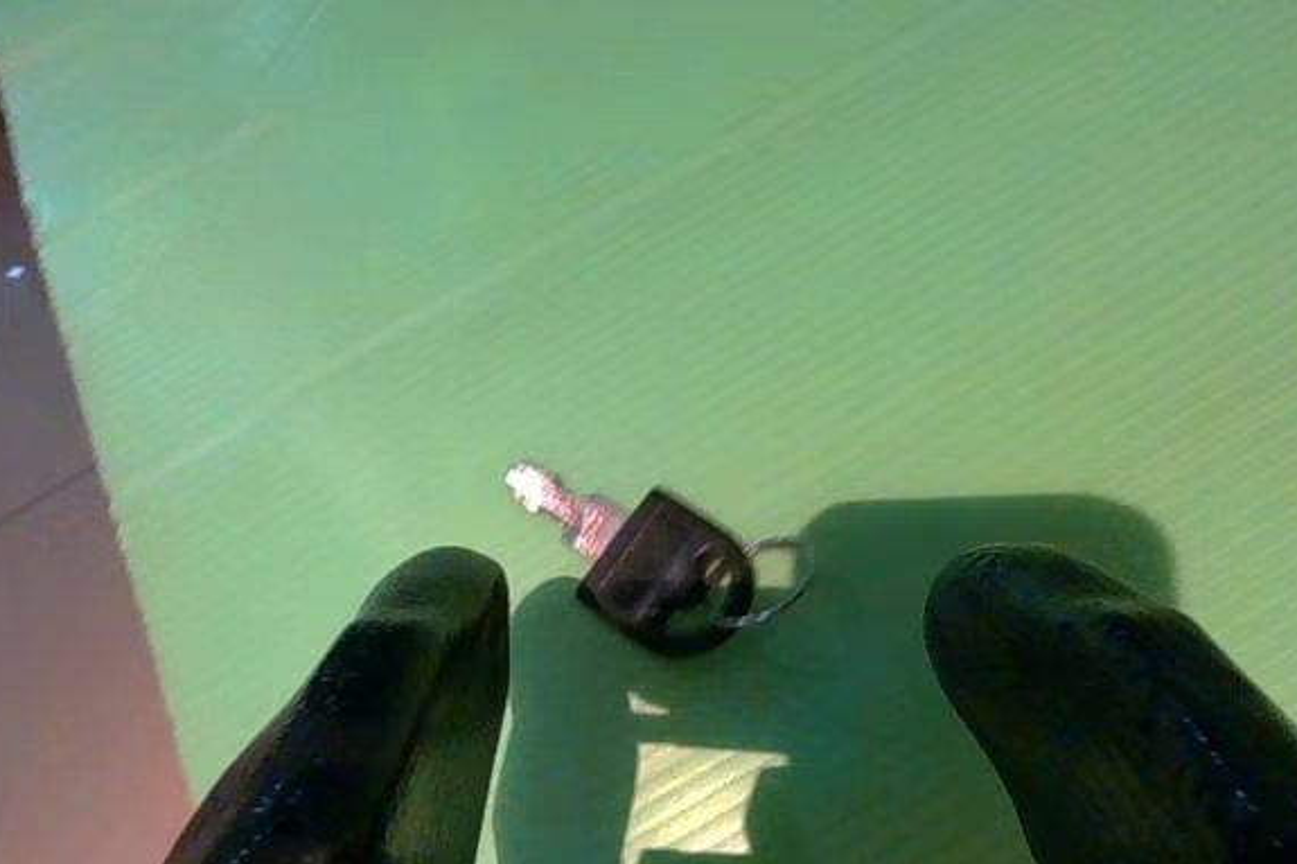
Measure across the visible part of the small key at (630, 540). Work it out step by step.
True span ≈ 2.0 cm
Endpoints: (588, 605), (663, 492)
Span in pixels = √((663 − 588)² + (605 − 492)²) = 136 px
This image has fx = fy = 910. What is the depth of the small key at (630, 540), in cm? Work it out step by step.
Depth = focal length × true span ÷ span in pixels = 910 × 2.0 ÷ 136 = 13.4 cm
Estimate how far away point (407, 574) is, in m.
0.097
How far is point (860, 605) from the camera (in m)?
0.124
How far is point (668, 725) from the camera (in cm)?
12.2
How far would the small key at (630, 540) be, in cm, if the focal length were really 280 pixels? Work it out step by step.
Depth = focal length × true span ÷ span in pixels = 280 × 2.0 ÷ 136 = 4.1 cm
